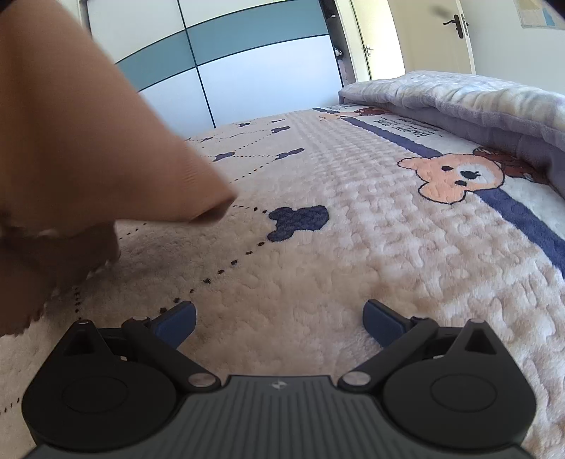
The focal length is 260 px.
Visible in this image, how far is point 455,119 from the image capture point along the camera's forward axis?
1.069ft

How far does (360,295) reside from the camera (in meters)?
0.149

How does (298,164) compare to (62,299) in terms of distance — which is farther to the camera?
(298,164)

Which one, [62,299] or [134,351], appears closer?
[134,351]

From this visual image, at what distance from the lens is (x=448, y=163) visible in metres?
0.258

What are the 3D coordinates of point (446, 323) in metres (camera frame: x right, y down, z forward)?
(0.088, 0.044, 0.112)

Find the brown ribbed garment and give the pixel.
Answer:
(88, 133)

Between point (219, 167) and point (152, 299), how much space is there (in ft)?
1.380

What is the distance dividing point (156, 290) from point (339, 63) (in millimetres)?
1765

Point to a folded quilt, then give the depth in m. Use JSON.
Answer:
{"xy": [470, 95], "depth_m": 0.266}

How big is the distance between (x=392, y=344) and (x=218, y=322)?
0.110 meters

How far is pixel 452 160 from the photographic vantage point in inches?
10.28

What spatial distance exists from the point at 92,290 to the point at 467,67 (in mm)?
2170

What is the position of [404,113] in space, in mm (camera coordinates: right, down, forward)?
(319, -319, 556)

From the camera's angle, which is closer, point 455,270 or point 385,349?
point 385,349

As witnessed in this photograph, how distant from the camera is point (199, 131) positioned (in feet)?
5.270

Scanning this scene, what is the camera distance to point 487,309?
0.106 m

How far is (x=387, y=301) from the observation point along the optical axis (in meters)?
0.139

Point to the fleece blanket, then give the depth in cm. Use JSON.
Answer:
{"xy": [318, 268], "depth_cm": 17.9}

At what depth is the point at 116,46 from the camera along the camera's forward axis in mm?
1216
